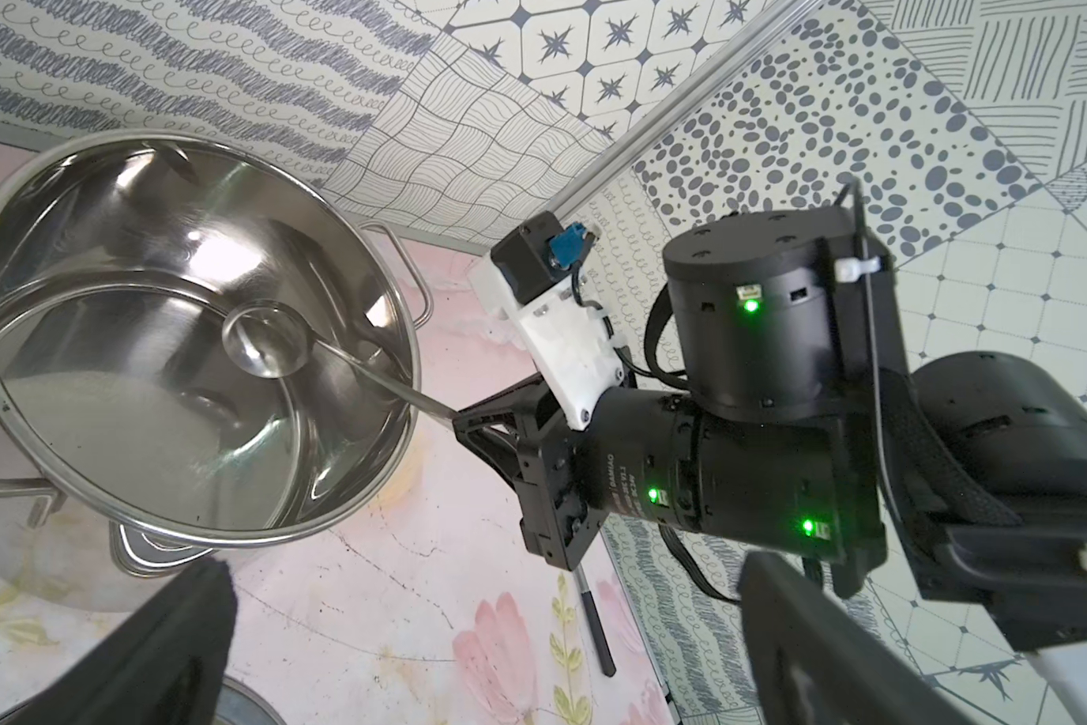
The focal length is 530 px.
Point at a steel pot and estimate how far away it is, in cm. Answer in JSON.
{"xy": [171, 478], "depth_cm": 40.5}
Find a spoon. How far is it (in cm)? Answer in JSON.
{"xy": [271, 340], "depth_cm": 50.3}
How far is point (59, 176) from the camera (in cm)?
30.5
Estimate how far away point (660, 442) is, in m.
0.229
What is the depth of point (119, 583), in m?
0.347
